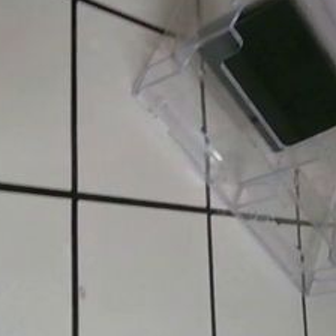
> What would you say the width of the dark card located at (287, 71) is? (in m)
0.053 m
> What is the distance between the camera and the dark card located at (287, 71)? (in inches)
12.0 in
